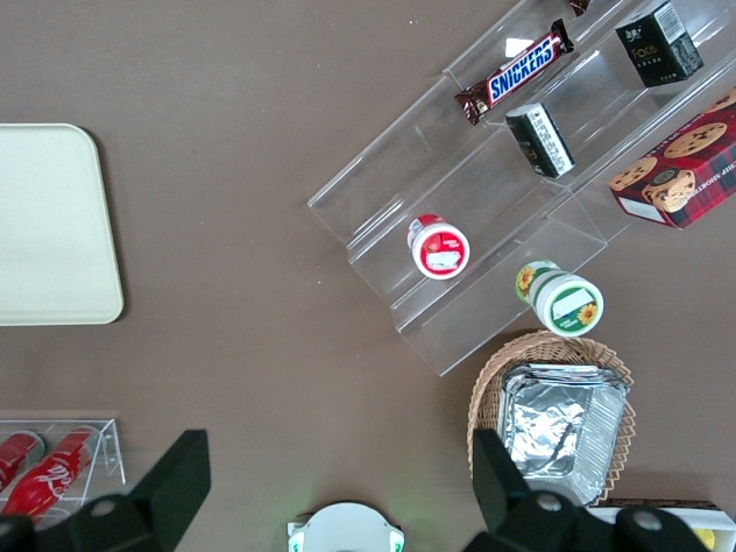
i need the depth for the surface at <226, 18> The camera is 526 mm from the surface at <226, 18>.
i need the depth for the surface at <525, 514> The camera is 97 mm from the surface at <525, 514>.
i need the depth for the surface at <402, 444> The camera is 708 mm from the surface at <402, 444>.
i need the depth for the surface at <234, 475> The camera is 717 mm from the surface at <234, 475>.
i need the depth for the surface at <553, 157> The camera is 439 mm from the surface at <553, 157>.
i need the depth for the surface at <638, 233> The camera is 619 mm from the surface at <638, 233>.
